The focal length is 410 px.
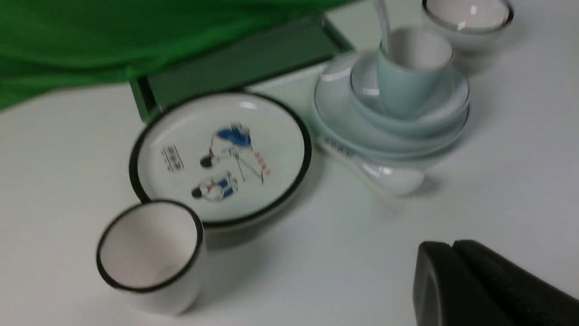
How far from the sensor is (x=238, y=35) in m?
0.58

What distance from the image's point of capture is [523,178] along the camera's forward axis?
1.396 ft

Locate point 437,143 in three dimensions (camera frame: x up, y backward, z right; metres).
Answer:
(0.026, -0.433, 0.155)

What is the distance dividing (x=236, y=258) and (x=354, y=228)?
11.5 cm

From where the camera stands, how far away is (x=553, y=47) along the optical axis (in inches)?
22.31

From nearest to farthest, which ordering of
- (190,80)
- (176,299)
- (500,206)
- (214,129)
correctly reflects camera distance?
(176,299), (500,206), (214,129), (190,80)

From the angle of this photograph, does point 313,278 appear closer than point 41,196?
Yes

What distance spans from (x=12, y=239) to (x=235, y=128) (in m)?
0.25

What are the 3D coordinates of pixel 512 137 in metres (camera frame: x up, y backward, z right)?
(0.035, -0.462, 0.249)

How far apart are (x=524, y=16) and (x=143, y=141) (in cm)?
57.4

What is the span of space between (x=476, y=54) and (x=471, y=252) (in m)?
0.53

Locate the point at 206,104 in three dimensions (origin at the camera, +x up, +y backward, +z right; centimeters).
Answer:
(7.5, -48.3, -10.0)

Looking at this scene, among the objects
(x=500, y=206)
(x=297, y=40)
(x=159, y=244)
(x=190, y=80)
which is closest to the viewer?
(x=159, y=244)

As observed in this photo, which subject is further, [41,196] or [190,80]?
[190,80]

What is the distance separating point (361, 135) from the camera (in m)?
0.45

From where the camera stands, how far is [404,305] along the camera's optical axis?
34.3 centimetres

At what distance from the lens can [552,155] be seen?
1.457 ft

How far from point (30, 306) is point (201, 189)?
177 millimetres

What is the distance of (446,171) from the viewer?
0.43 metres

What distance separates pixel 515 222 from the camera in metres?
0.39

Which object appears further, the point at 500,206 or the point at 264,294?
the point at 500,206

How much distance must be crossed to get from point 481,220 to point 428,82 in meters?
0.14

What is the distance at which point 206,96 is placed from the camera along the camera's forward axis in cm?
48.3
